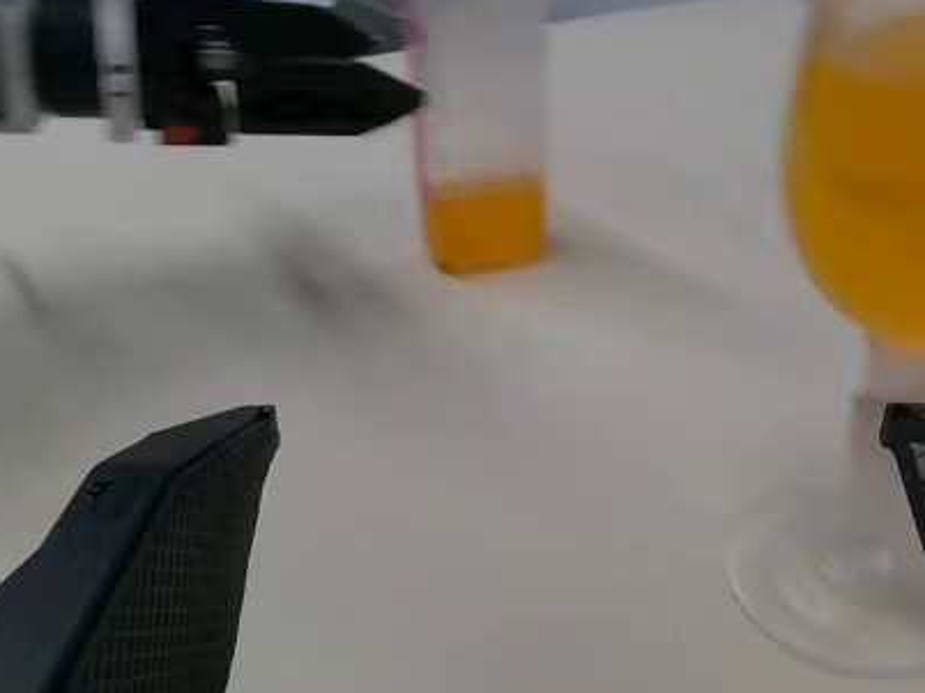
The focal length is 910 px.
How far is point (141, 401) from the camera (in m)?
0.325
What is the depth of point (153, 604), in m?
0.070
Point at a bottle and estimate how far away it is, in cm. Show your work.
Location: (479, 8)
Edge pixels: (420, 83), (544, 81)
Size in pixels = √((544 − 420)² + (83 − 81)²) = 124 px
True size ≈ 5.1 cm
Depth = focal length × true size / size in pixels = 910 × 5.1 / 124 = 37.4 cm
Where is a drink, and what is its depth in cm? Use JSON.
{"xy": [907, 242], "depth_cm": 17.0}
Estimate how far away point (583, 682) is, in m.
0.220
